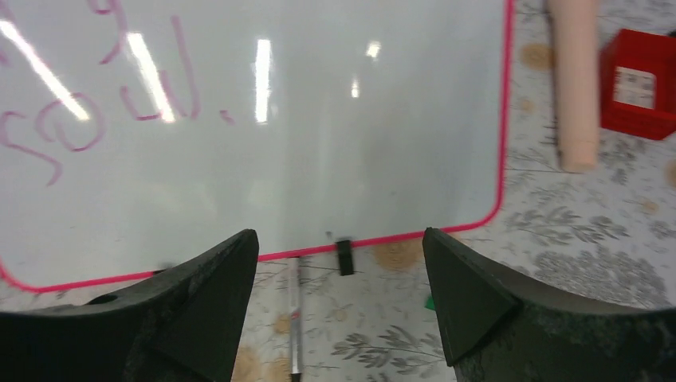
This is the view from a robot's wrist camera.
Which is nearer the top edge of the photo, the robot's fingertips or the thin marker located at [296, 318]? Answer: The robot's fingertips.
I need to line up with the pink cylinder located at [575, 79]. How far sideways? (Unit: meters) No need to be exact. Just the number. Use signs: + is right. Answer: +0.22
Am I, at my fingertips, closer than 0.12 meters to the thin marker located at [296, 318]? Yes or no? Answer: No.
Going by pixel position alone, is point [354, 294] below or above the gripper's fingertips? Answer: Below.
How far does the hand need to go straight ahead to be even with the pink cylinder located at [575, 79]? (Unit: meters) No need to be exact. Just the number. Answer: 0.21
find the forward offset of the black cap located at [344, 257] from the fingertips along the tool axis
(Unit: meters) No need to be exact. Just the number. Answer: 0.06
